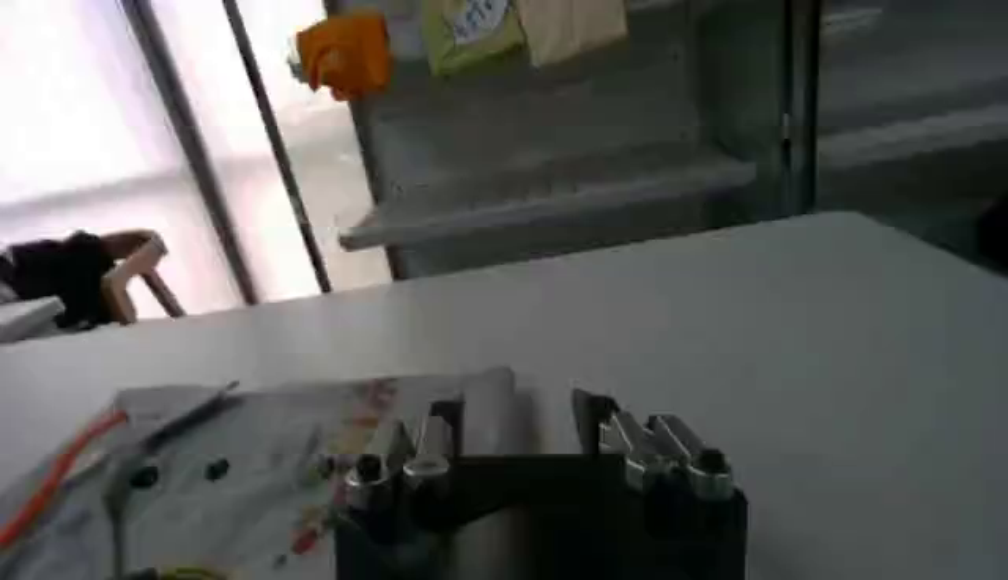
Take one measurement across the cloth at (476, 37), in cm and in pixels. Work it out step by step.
Physical size ~ 19.2 cm
Opposite edges: (424, 37), (523, 37)
Apparent size = 523 - 424 = 99 px
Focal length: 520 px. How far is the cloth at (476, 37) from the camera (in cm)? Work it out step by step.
Depth = focal length * physical size / apparent size = 520 * 19.2 / 99 = 100.8 cm
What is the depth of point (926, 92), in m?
1.28
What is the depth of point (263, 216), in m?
1.82
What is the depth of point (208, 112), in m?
1.70
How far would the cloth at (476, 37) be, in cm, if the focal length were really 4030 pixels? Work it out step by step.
Depth = focal length * physical size / apparent size = 4030 * 19.2 / 99 = 781.6 cm
